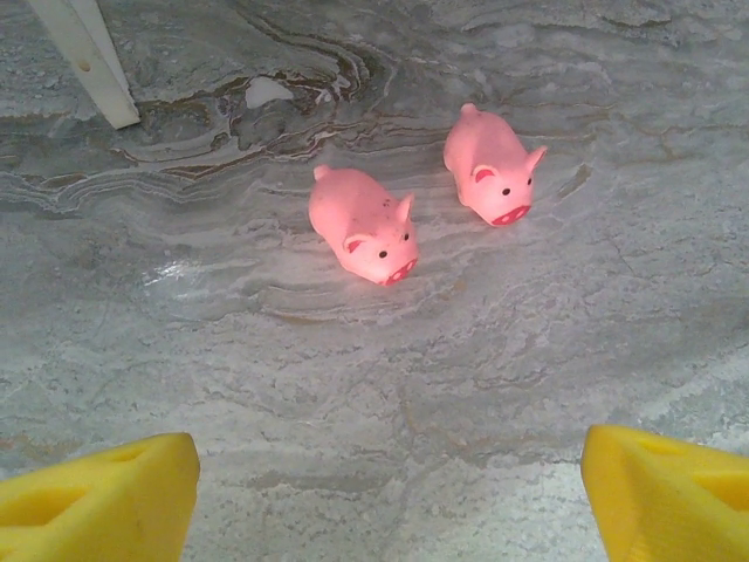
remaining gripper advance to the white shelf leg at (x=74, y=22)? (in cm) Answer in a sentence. In the gripper's forward direction, the gap from the tips to the white shelf leg at (x=74, y=22) measures 10.7 centimetres.
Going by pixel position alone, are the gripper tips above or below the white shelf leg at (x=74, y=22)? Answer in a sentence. In the photo, the gripper tips are below the white shelf leg at (x=74, y=22).
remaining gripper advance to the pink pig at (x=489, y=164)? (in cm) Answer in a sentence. In the gripper's forward direction, the gap from the tips to the pink pig at (x=489, y=164) measures 11.0 centimetres.
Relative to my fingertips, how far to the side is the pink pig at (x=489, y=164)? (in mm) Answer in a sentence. Laterally, the pink pig at (x=489, y=164) lies away from the gripper tips by 39 millimetres to the right.
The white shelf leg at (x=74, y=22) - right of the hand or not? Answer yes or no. no
